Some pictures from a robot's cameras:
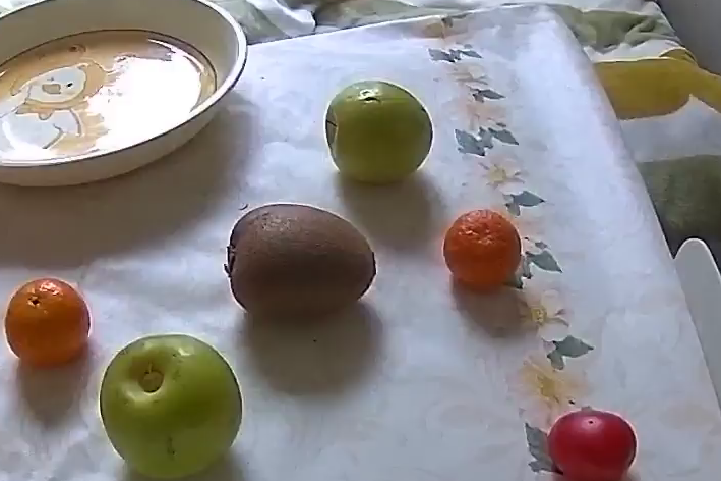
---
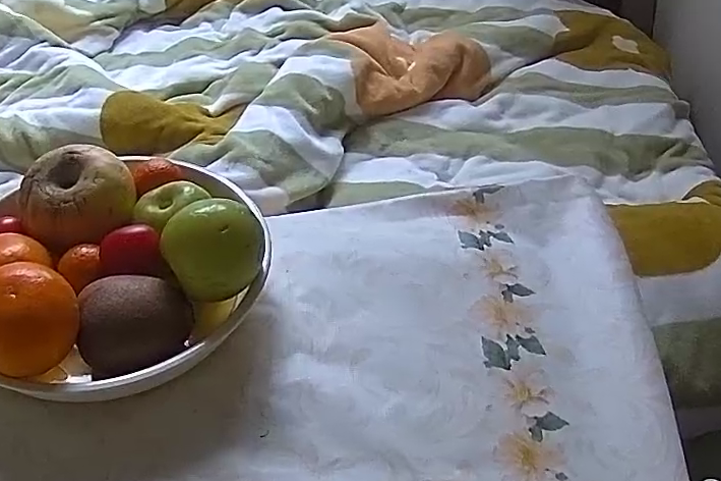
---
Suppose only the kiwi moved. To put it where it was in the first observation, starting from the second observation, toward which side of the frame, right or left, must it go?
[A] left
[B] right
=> [B]
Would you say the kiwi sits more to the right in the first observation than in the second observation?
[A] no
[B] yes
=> [B]
